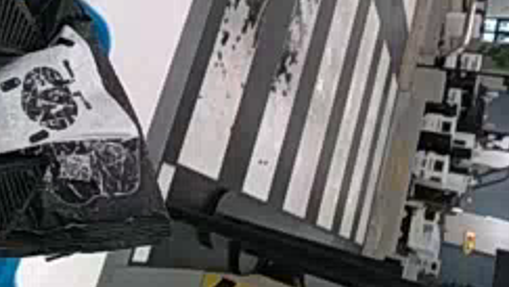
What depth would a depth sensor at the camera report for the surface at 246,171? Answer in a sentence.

The camera is 8.7 ft from the surface at 246,171.

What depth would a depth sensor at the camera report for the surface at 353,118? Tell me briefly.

Somewhere near 15.3 ft.

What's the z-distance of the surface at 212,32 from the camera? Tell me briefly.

Close to 6.6 ft.

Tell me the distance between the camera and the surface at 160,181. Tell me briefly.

Looks like 6.2 ft.

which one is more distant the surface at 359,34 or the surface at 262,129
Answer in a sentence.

It would be the surface at 359,34.

